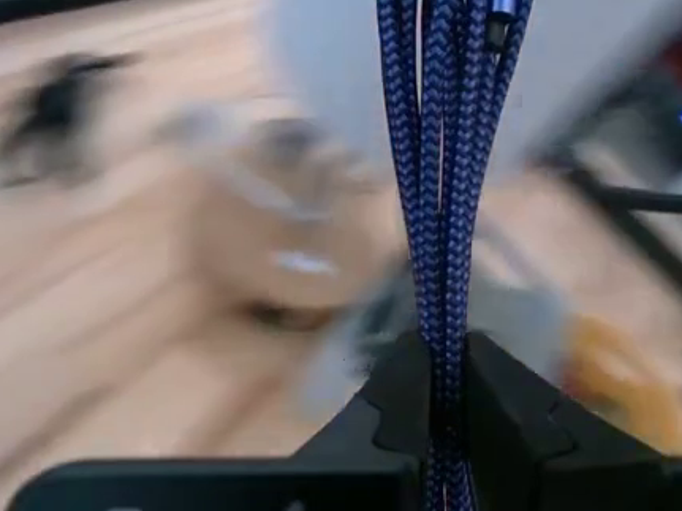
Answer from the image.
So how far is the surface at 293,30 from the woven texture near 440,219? around 165 mm
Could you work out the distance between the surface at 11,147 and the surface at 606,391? around 494 mm
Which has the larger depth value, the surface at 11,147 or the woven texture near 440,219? the surface at 11,147
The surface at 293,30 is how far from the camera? around 230 mm
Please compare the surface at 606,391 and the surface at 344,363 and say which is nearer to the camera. the surface at 344,363
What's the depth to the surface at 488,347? around 95 mm
